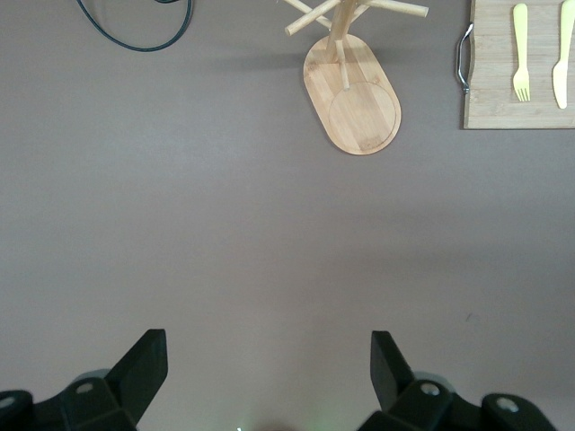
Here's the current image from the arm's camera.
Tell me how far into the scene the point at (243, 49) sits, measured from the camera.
The point at (243, 49) sits about 621 mm away.
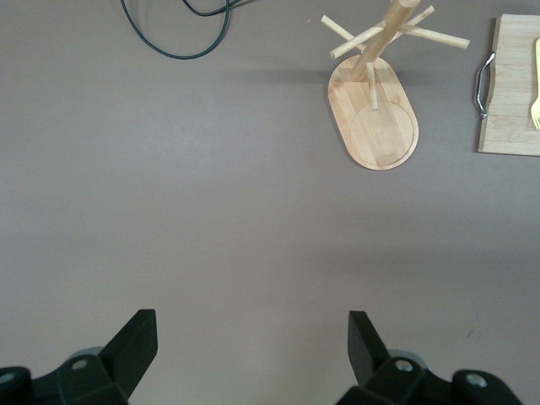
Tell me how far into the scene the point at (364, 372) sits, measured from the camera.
The point at (364, 372) sits about 124 mm away.
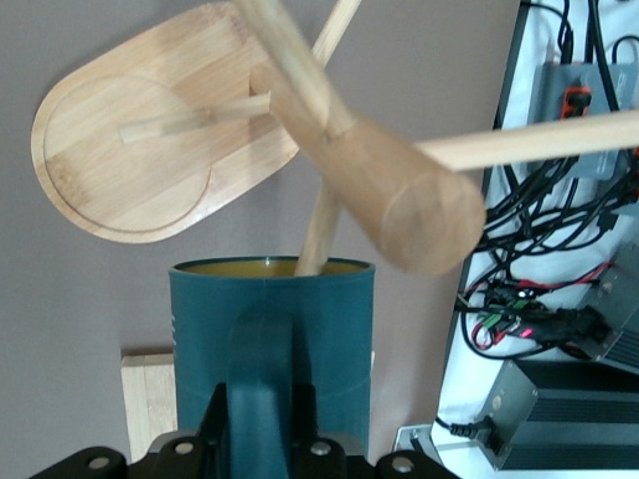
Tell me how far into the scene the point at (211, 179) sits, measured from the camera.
The point at (211, 179) sits about 373 mm away.
